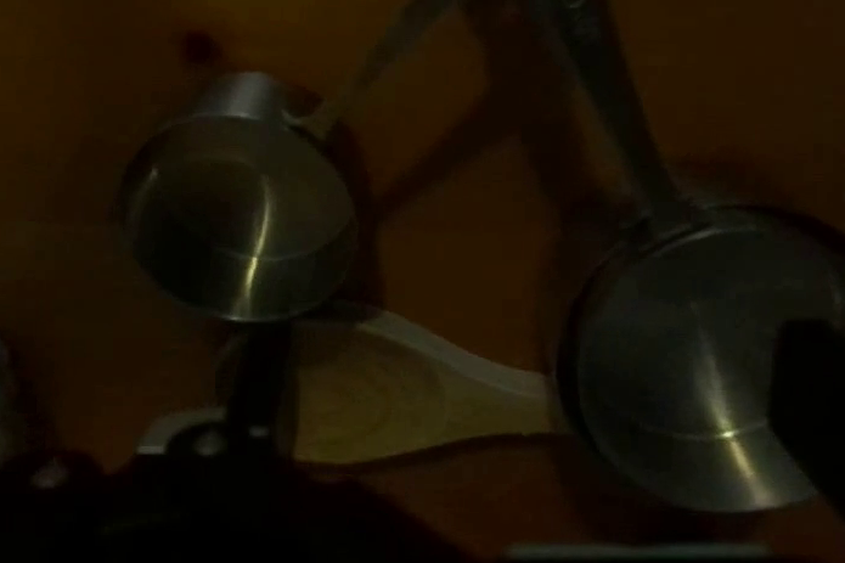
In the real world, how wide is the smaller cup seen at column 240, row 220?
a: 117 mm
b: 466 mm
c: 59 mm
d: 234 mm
c

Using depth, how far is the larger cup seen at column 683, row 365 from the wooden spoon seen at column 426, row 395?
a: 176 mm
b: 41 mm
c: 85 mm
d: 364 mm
c

